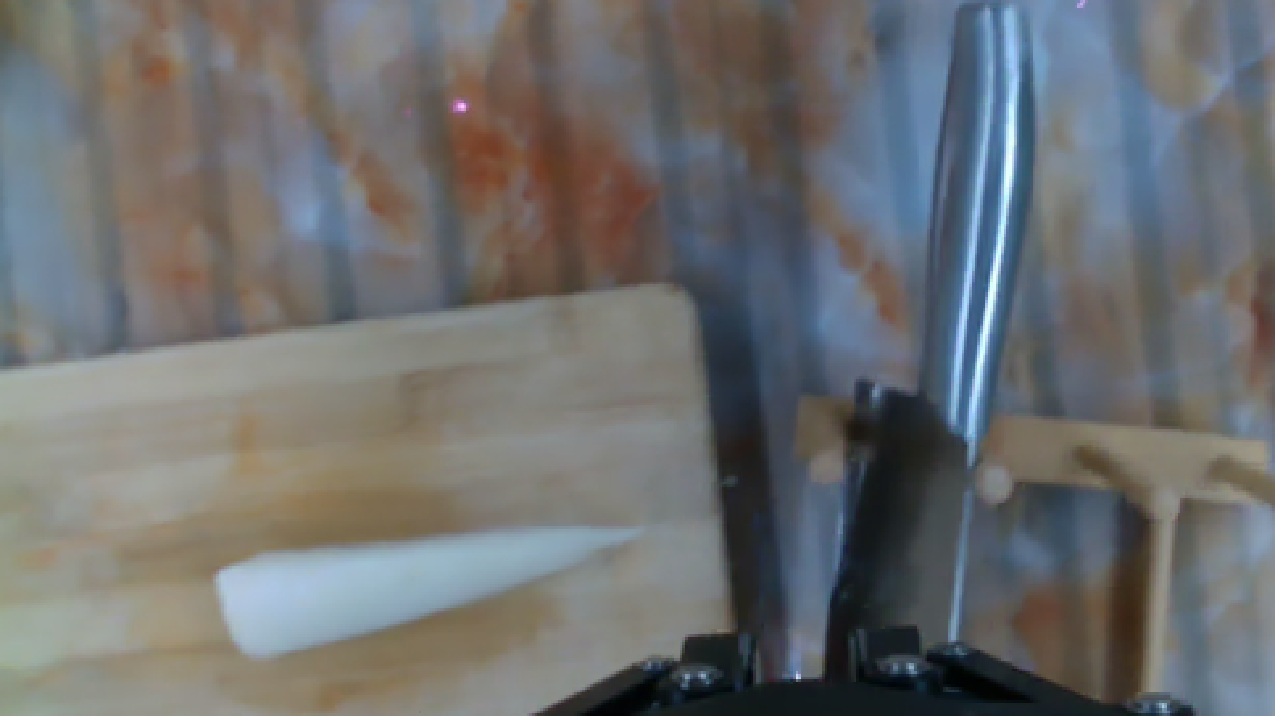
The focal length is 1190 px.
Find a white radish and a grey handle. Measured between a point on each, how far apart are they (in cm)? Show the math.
White radish: at (322, 596), depth ≈ 37.7 cm
Grey handle: at (986, 153), depth ≈ 32.2 cm
Difference across the image ≈ 24.1 cm
Depth difference = 37.7 − 32.2 = 5.5 cm
Distance = √(difference across the image² + depth difference²) = √(24.1² + 5.5²) = 24.7 cm
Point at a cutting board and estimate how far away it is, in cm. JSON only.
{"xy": [159, 464], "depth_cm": 40.3}
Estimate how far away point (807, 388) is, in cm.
41.5
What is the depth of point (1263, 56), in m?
0.408
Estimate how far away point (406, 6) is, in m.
0.416
